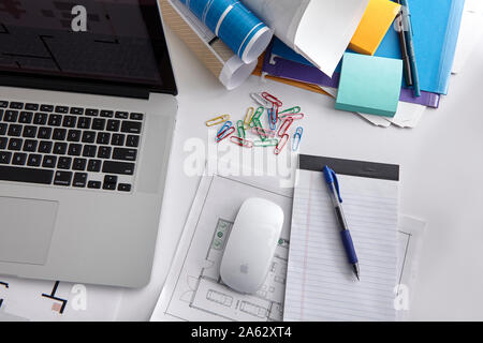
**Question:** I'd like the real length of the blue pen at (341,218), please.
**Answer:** ~14.2 cm

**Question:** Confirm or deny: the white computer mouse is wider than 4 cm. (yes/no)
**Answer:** Yes

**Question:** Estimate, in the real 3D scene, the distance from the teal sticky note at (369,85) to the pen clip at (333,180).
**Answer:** ~13.4 cm

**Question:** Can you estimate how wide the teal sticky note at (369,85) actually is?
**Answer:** ~7.5 cm

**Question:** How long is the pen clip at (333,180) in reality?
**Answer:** ~4.8 cm

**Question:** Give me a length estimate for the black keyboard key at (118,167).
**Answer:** ~3.7 cm

